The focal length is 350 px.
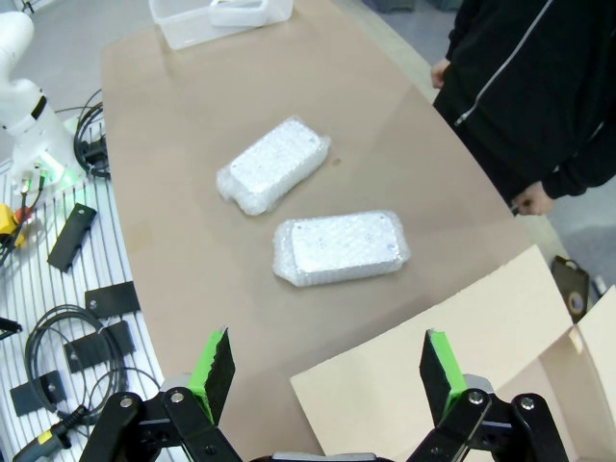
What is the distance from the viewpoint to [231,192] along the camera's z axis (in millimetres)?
485

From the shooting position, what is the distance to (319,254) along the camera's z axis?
17.01 inches

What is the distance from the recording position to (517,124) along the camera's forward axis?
55.2 centimetres

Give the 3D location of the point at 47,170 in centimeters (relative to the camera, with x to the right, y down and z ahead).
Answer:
(-59.9, -15.7, 63.5)

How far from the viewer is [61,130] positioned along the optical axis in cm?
64.2

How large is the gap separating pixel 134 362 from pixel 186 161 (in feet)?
1.199

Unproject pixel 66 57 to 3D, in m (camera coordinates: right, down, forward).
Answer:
(-1.829, -1.377, 1.934)

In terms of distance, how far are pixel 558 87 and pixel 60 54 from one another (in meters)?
3.047

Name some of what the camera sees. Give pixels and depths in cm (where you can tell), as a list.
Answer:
- unwrapped clock [238,12]: 63.0 cm
- open cardboard box [499,332]: 34.1 cm
- clear plastic bin [174,29]

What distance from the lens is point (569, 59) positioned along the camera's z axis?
0.405 meters

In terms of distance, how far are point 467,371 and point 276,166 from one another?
35.7 centimetres

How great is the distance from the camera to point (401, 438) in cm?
29.8

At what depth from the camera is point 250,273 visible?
0.474 meters

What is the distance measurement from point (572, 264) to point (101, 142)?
6.812 ft

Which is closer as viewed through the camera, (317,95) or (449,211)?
(449,211)

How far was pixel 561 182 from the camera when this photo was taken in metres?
0.579

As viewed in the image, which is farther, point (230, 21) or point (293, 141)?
point (230, 21)

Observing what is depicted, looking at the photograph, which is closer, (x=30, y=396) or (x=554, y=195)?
(x=30, y=396)
